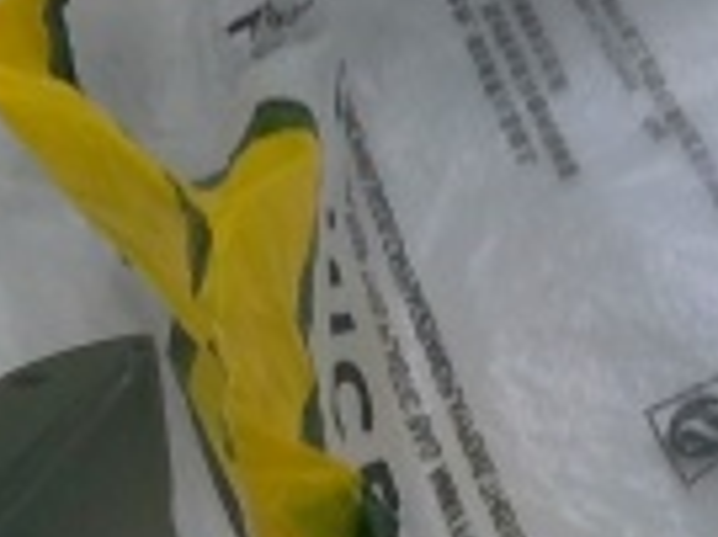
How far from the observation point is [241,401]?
112mm

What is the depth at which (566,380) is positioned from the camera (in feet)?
0.57

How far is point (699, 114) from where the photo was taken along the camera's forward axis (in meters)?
0.19

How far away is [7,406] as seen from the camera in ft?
0.28

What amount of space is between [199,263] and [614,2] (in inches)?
4.81

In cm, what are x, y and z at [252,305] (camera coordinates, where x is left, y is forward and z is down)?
(1.0, 11.5, 0.4)

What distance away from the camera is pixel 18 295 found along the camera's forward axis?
8.55 inches

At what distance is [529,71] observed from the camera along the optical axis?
0.21 metres

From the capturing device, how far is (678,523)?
0.16 metres

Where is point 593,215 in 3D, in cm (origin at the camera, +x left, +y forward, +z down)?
(-3.9, 18.8, -0.9)

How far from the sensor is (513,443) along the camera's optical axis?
172 mm

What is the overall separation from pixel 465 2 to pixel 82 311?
0.09m

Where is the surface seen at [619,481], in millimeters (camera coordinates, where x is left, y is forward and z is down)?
(-38, 164, 31)

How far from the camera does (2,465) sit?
0.253 ft
